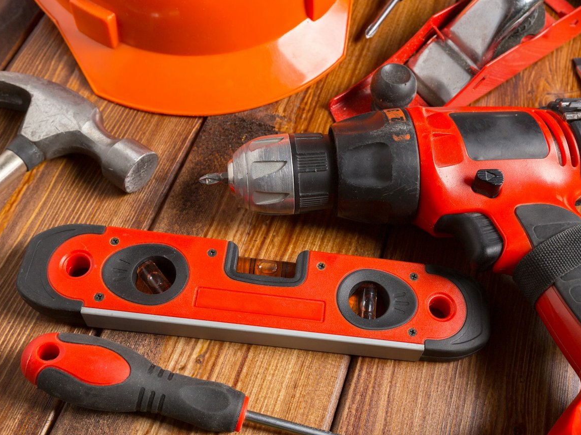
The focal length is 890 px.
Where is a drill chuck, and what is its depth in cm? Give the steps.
Position in the image: (284, 174)
Opposite edges: (227, 178), (336, 170)
Size in the image = √((336 − 227)² + (178 − 170)²) = 109 px
Physical size ≈ 5.3 cm
Depth = focal length × physical size / size in the image = 890 × 5.3 / 109 = 43.3 cm
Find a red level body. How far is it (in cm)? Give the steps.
Position in the image: (253, 298)
Opposite edges: (20, 269), (488, 324)
Size in the image = √((488 − 20)² + (324 − 269)²) = 471 px
Physical size ≈ 22.8 cm
Depth = focal length × physical size / size in the image = 890 × 22.8 / 471 = 43.1 cm
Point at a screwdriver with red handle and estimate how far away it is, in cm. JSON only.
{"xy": [149, 390], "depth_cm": 40.1}
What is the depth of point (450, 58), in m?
0.507
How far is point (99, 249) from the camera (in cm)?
43.6
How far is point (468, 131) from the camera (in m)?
0.439
